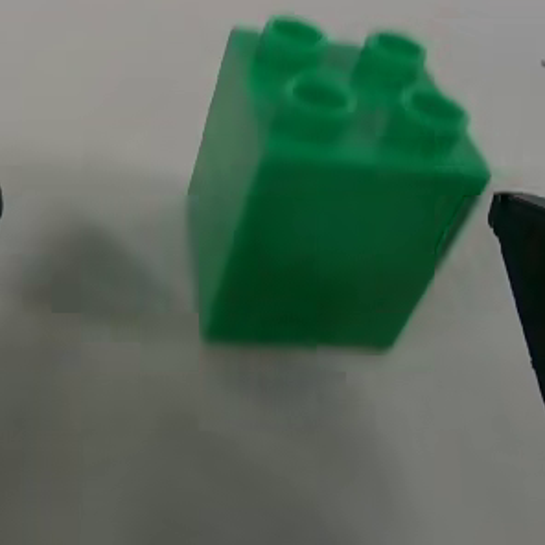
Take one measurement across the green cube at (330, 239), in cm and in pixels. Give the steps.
Actual size ≈ 4.7 cm
Edge pixels: (315, 347), (358, 46)
Size in pixels = √((358 - 315)² + (347 - 46)²) = 304 px
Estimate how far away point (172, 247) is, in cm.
12.3
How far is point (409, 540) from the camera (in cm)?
9.0
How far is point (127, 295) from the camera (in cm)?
11.4
